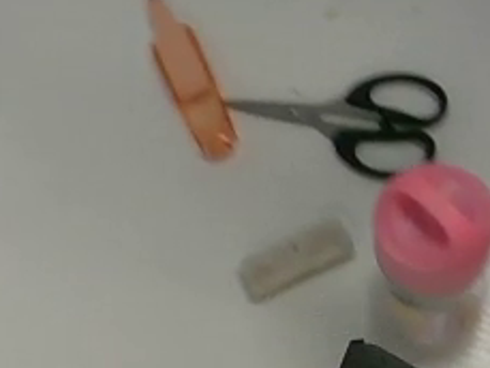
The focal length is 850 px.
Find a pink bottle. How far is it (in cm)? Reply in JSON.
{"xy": [433, 242], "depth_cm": 28.2}
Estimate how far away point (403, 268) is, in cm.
29.1
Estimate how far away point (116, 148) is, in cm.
47.6
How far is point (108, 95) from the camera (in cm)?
48.9
